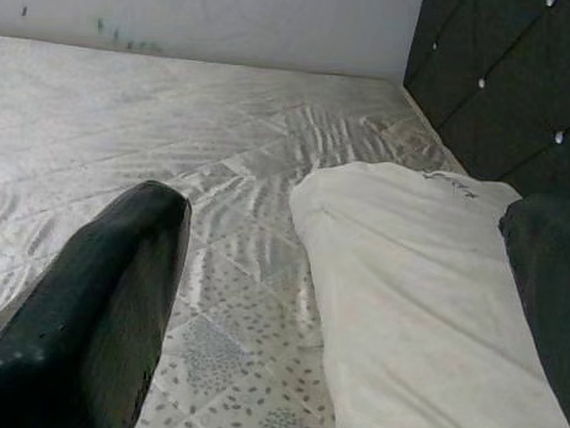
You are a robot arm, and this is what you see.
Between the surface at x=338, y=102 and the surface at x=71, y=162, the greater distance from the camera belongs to the surface at x=338, y=102.
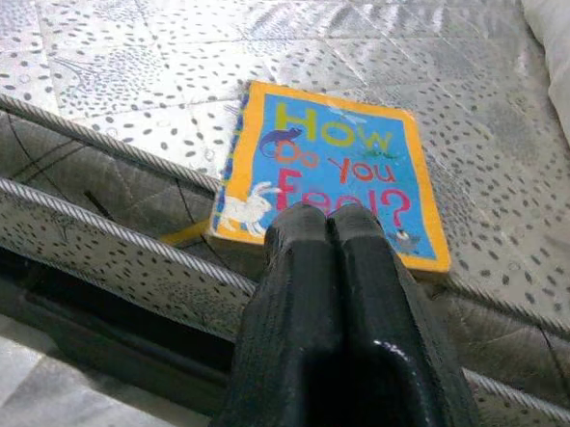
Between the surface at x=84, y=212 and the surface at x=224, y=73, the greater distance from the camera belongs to the surface at x=224, y=73.
